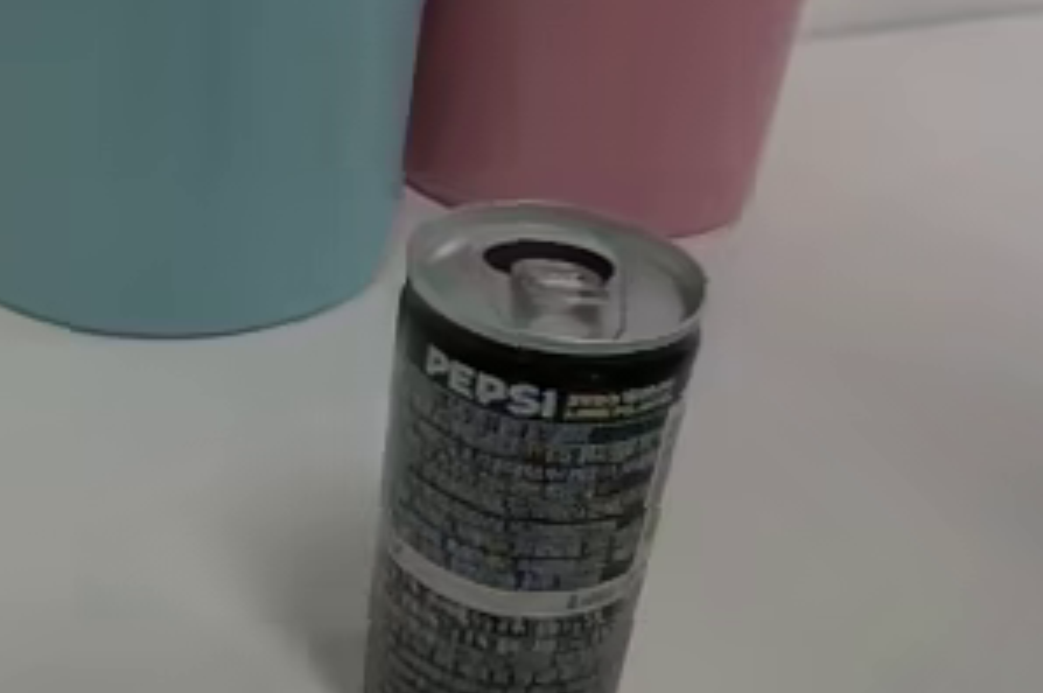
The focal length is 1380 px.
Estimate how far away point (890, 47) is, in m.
0.725
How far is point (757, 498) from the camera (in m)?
0.368
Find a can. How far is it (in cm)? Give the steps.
Position in the image: (519, 502)
Edges: (384, 475), (657, 521)
Size in pixels = sqrt((657 - 384)**2 + (521 - 475)**2) = 277 px
Physical size ~ 5.0 cm
Distance from the camera = focal length * physical size / size in pixels = 1380 * 5.0 / 277 = 24.9 cm
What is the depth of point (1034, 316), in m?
0.477
